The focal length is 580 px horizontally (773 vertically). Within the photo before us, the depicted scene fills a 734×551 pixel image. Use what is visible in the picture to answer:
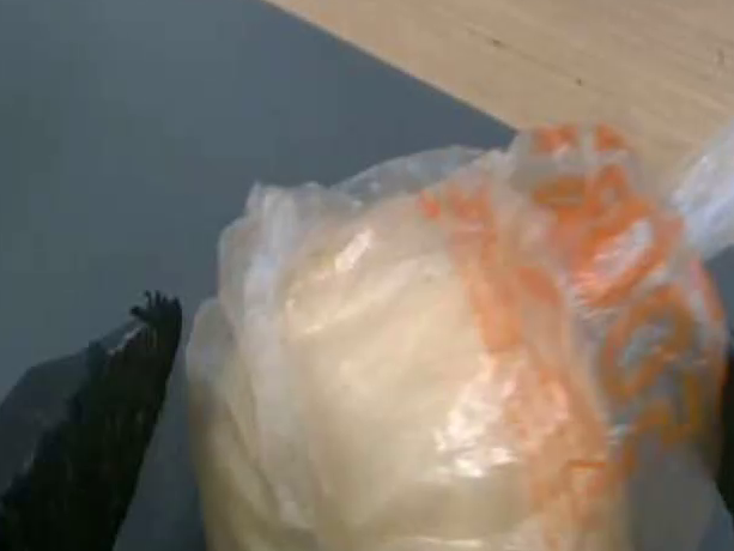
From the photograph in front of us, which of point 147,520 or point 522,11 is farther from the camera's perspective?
point 522,11

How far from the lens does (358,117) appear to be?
20.6cm

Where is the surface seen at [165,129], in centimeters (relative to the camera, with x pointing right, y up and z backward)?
(-6.6, 3.5, -19.3)

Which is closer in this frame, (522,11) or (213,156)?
(213,156)

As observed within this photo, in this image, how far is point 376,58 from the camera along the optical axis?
230 millimetres

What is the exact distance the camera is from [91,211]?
0.551 ft

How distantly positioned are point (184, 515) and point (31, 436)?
0.045 m

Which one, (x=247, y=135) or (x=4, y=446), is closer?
(x=4, y=446)

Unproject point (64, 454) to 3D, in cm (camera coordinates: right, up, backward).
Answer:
(-4.5, -2.0, -8.5)

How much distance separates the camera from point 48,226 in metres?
0.163

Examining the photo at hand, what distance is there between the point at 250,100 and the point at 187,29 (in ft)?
0.144

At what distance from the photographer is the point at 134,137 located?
0.189 meters

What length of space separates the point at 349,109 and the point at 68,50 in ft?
0.333

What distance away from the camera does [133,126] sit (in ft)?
0.629

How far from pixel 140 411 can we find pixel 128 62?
13.4cm

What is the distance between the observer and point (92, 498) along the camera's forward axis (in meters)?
0.092

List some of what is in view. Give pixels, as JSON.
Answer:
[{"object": "small knotted clear bag", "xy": [453, 427]}]

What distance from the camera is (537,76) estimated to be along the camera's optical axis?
24.2 cm
